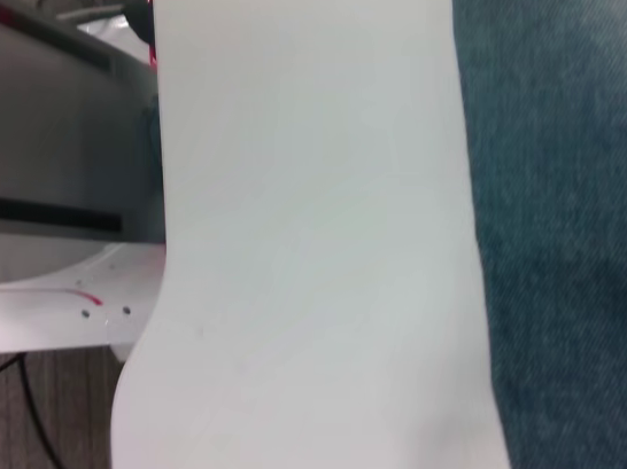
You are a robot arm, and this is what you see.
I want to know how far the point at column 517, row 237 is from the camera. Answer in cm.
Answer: Around 19.7 cm.
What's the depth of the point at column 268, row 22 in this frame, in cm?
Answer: I'd estimate 23.0 cm.
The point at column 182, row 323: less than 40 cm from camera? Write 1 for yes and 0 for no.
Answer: 1
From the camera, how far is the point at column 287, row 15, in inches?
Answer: 9.0 in or so.
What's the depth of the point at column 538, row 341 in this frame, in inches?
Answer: The camera is 7.6 in from the point at column 538, row 341.
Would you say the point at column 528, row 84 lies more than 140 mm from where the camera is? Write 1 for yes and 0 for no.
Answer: 1
